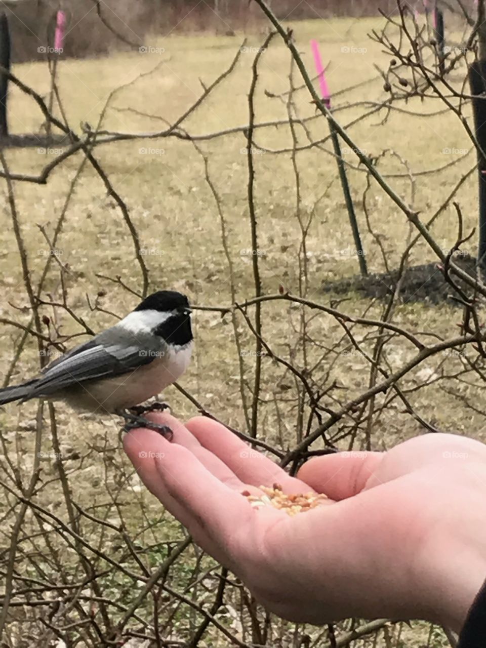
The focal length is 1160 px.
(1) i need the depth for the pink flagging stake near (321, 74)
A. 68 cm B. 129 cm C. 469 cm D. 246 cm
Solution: C. 469 cm
